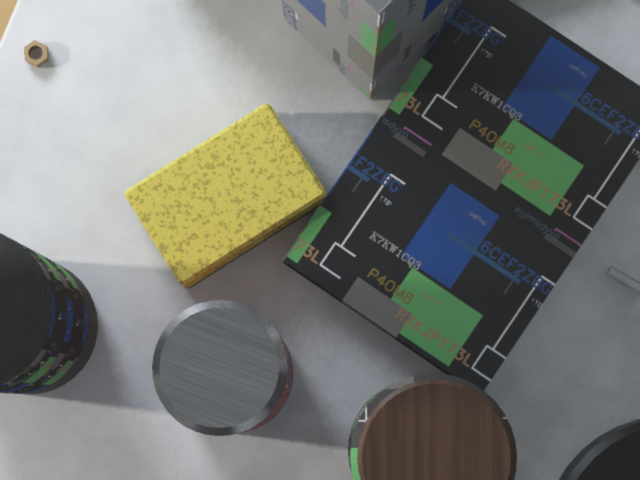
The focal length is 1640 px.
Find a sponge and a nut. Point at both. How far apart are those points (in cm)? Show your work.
Sponge: pixel (226, 196), depth ≈ 89.5 cm
Nut: pixel (32, 47), depth ≈ 93.2 cm
Offset in the image plane ≈ 14.1 cm
Depth offset = 93.2 - 89.5 = 3.7 cm
Total distance = √(offset in the image plane² + depth offset²) = √(14.1² + 3.7²) = 14.6 cm
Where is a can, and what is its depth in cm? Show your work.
Pixel: (222, 368)
Edges: (154, 384), (288, 351)
Span in the image = √((288 - 154)² + (384 - 351)²) = 138 px
Physical span ≈ 6.7 cm
Depth = focal length × physical span / span in the image = 1640 × 6.7 / 138 = 79.6 cm
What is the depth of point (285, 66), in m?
0.934
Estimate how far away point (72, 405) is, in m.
0.915
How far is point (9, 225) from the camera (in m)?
0.926
